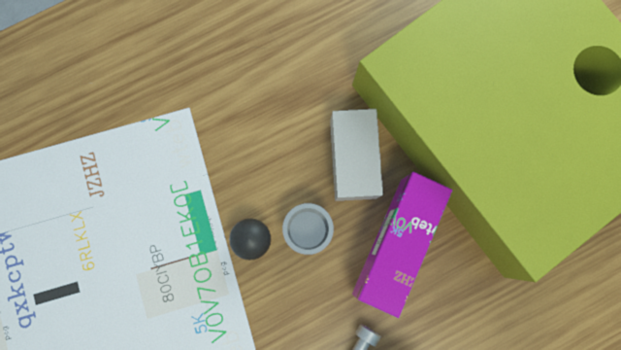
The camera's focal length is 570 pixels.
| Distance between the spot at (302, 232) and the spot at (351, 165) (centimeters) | 7 cm |
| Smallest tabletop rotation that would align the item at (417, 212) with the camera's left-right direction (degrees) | 66° |
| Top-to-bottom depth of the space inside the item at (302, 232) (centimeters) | 2 cm |
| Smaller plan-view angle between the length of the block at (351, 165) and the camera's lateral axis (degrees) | 87° |
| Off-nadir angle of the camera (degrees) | 7° |
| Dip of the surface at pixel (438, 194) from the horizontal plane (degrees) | 0° |
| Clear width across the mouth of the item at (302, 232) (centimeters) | 3 cm |
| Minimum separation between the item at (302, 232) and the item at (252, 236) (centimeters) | 1 cm |
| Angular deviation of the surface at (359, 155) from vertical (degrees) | 90° |
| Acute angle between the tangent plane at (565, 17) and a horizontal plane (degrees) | 0° |
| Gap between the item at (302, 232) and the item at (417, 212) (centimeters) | 3 cm |
